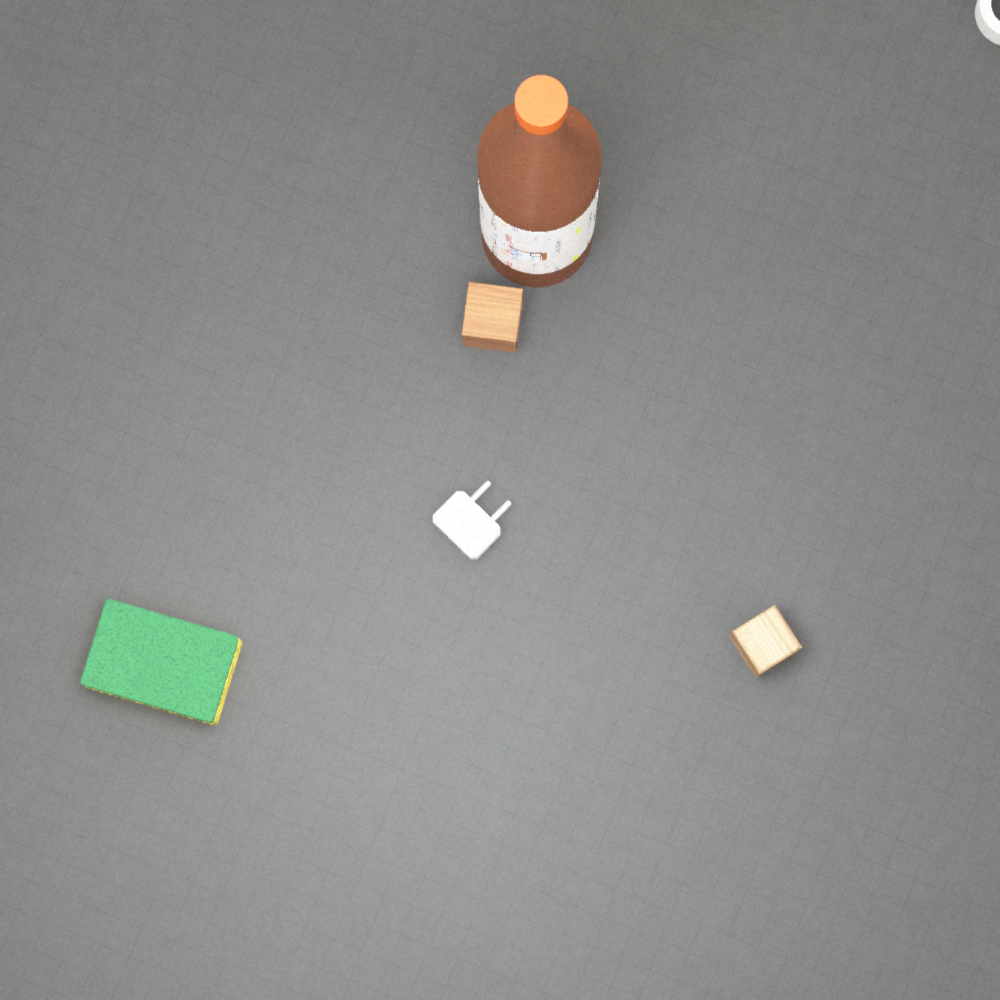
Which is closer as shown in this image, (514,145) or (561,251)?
(514,145)

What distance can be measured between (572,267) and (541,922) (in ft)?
1.423

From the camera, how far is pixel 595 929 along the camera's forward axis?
1.726m

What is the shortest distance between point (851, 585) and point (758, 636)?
3.23 inches

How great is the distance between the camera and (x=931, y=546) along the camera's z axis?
1762 mm

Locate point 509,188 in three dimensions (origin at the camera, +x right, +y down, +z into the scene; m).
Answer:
(0.006, -0.187, 1.591)

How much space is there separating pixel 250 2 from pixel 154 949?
64.5cm

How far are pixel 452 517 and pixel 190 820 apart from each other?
0.263 m

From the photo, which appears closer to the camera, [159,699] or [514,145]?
[514,145]

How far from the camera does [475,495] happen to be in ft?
5.765

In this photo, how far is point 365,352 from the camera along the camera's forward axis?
1.784 m

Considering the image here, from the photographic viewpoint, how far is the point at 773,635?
5.647 ft

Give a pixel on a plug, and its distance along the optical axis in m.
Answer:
(469, 522), 1.747 m

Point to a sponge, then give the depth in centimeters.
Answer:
[161, 662], 172.5 centimeters

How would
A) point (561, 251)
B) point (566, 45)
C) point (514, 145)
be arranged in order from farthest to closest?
point (566, 45) → point (561, 251) → point (514, 145)

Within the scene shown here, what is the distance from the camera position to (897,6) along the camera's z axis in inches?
71.58

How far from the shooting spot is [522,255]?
1.706m

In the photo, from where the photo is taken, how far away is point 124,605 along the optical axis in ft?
5.679

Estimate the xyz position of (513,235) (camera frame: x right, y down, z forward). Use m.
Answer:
(0.008, -0.166, 1.663)
